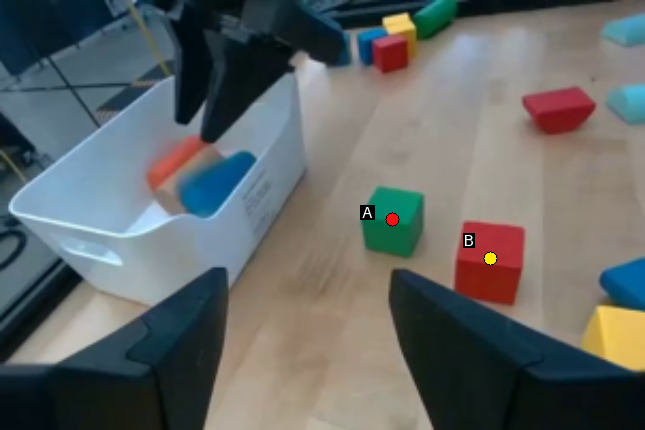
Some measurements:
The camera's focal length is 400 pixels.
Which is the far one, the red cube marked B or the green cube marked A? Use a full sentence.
Ranking the red cube marked B and the green cube marked A by depth, the farther comes out as the green cube.
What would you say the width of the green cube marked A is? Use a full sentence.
The green cube marked A is approximately 3.9 centimeters in width.
